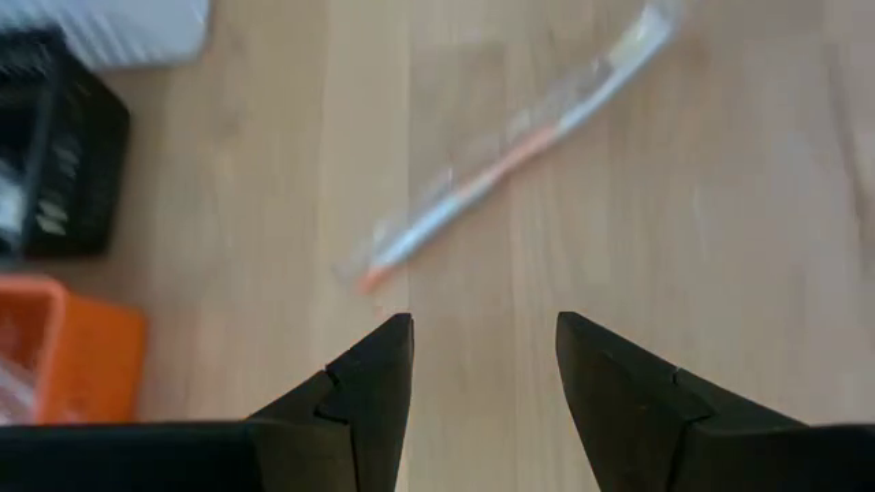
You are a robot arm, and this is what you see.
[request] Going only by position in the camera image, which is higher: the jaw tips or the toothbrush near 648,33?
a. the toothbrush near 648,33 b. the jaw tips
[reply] a
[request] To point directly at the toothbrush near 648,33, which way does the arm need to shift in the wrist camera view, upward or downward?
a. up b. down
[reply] a
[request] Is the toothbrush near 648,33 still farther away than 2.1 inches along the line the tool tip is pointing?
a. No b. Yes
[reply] b
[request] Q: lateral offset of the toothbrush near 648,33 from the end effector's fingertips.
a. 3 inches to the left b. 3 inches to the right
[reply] b
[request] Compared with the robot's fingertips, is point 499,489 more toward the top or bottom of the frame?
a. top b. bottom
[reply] b
